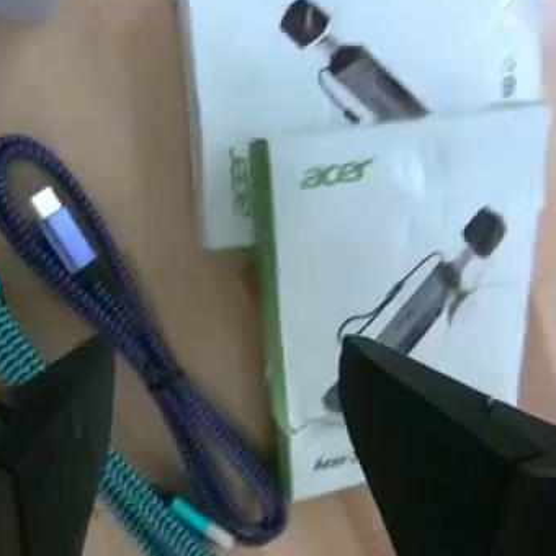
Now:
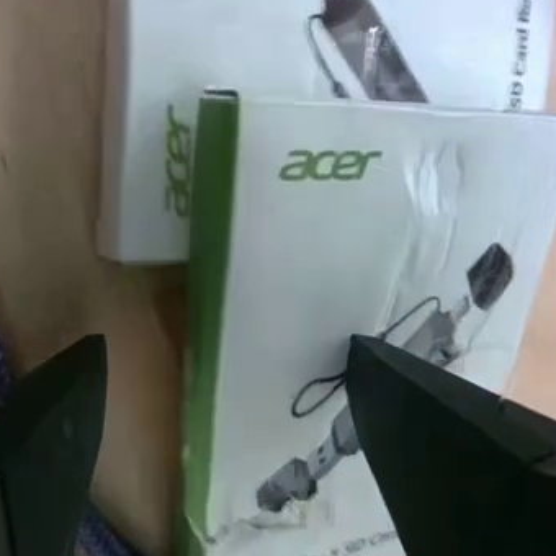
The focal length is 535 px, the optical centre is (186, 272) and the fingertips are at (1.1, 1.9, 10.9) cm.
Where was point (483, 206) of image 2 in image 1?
[466, 182]
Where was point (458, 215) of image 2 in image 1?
[445, 191]
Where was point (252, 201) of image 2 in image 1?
[286, 204]
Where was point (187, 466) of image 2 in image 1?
[270, 382]
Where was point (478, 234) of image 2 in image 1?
[467, 201]
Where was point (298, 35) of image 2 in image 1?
[313, 84]
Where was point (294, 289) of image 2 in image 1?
[324, 255]
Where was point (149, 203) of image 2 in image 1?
[224, 211]
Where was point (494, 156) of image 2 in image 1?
[467, 147]
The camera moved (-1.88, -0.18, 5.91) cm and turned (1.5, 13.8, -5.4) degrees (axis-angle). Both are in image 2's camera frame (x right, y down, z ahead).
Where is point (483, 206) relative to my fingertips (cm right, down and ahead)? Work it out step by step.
Same point in image 1: (466, 182)
Lens distortion: small
Corrected for the turn = (466, 182) rotated by (-1.5, -13.8, 5.4) degrees = (323, 222)
Shift in x = 323 - 483 = -160 px
Pixels from centre = 323 - 186 = 137 px
Depth = (focal length * move right - pixels from centre * move ahead) / shift = (535 * (-1.88) - 137 * 5.91) / (-160) = (-1005.8 - 809.67) / (-160) = -1815.47 / (-160) = 11.3 cm
Right of the camera = (x - centre x) * depth / focal length = (483 - 186) * 11.3 / 535 = 6.3 cm
Down from the camera = (y - centre y) * depth / focal length = (206 - 272) * 11.3 / 535 = -1.4 cm
Offset = (right, down, depth) - fingertips = (6.3, -1.4, 11.3) - (1.1, 1.9, 10.9) = (5.2, -3.3, 0.4) cm
Between the fingers? no
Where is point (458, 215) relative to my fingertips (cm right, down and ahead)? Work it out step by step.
Same point in image 1: (445, 191)
Lens distortion: small
Corrected for the turn = (445, 191) rotated by (-1.5, -13.8, 5.4) degrees = (305, 228)
Shift in x = 305 - 458 = -153 px
Pixels from centre = 305 - 186 = 119 px
Depth = (focal length * move right - pixels from centre * move ahead) / shift = (535 * (-1.88) - 119 * 5.91) / (-153) = (-1005.8 - 703.29) / (-153) = -1709.09 / (-153) = 11.2 cm
Right of the camera = (x - centre x) * depth / focal length = (458 - 186) * 11.2 / 535 = 5.7 cm
Down from the camera = (y - centre y) * depth / focal length = (215 - 272) * 11.2 / 535 = -1.2 cm
Offset = (right, down, depth) - fingertips = (5.7, -1.2, 11.2) - (1.1, 1.9, 10.9) = (4.6, -3.1, 0.3) cm
Between the fingers? no
